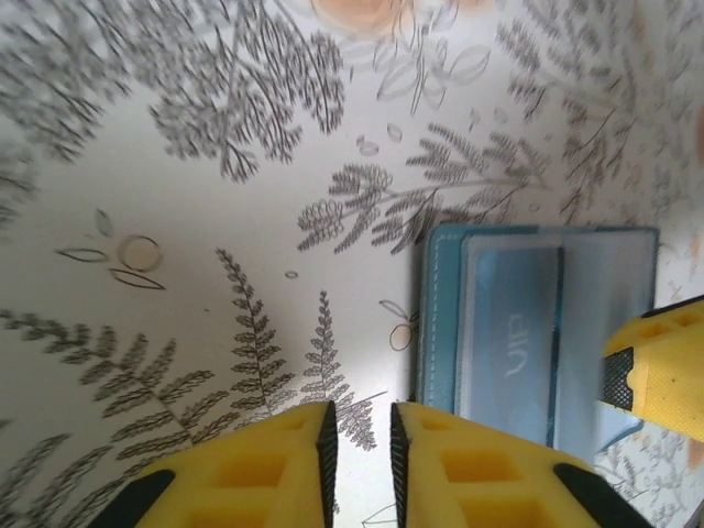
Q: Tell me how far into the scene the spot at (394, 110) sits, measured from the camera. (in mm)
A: 118 mm
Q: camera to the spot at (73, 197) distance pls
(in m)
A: 0.08 m
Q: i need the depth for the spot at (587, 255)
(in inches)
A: 7 in
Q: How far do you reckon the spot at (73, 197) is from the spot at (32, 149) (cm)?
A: 1 cm
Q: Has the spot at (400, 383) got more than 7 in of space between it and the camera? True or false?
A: false
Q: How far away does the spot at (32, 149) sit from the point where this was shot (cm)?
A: 7 cm
